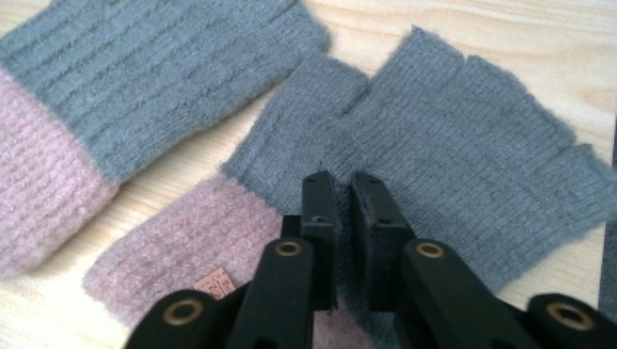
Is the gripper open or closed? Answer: The gripper is nearly closed, with only a narrow gap between its fingers.
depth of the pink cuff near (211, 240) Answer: Around 90 mm
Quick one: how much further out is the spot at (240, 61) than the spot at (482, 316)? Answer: Around 79 mm
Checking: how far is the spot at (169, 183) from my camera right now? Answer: Around 124 mm
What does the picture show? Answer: A black gripper is over a pair of grey and pink knitted fingerless gloves lying on a light wood-grain surface.
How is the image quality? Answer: Slightly soft and grainy.
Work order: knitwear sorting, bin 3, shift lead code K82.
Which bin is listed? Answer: The work order lists bin 3.
